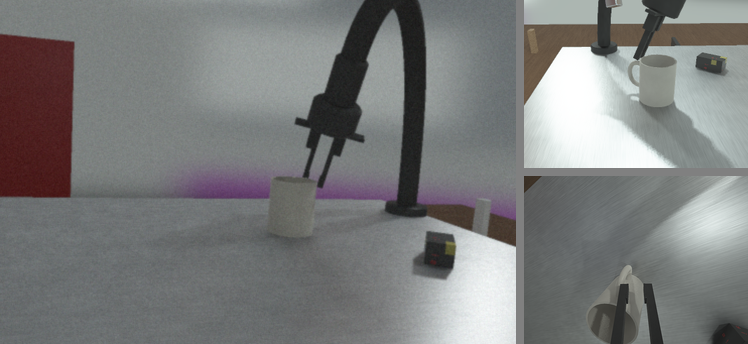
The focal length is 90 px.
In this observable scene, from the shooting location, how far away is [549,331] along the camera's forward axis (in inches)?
12.40

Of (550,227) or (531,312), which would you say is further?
(531,312)

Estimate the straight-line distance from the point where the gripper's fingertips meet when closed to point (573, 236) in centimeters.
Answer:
18.5

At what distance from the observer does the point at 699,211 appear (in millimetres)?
149

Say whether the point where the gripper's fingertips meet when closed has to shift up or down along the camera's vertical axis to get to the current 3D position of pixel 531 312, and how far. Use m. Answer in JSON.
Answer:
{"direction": "down", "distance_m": 0.144}

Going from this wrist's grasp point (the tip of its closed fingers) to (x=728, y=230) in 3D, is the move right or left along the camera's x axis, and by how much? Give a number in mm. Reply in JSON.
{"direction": "right", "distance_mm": 150}

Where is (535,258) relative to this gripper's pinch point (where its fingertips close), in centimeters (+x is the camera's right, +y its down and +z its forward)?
(-26.5, -3.8, 12.2)

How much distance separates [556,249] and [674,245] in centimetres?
26.8

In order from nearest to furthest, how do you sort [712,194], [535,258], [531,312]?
1. [712,194]
2. [535,258]
3. [531,312]

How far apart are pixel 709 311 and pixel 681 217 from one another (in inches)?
7.75

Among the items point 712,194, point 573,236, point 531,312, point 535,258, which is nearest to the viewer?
point 712,194

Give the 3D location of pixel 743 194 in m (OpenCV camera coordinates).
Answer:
(0.158, -0.096, 0.134)

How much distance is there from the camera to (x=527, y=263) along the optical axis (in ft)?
0.827

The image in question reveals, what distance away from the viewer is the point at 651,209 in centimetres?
16.1

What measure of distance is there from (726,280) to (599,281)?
261mm

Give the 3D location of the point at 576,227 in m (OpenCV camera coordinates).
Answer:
(-0.128, -0.070, 0.197)

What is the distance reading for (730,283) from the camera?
0.553ft

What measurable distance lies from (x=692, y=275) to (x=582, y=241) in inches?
9.51

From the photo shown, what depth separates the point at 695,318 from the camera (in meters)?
0.200

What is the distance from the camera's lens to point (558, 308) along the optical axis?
27.6 centimetres

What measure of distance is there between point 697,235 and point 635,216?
4.53 inches

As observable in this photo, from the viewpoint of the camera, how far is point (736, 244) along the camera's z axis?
0.151 m

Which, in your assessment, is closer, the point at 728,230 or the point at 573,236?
the point at 728,230

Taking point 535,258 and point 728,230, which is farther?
point 535,258

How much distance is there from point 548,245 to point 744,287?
0.423 meters

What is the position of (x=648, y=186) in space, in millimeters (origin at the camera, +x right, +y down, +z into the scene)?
(21, -123, 154)

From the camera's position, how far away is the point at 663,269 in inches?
7.28
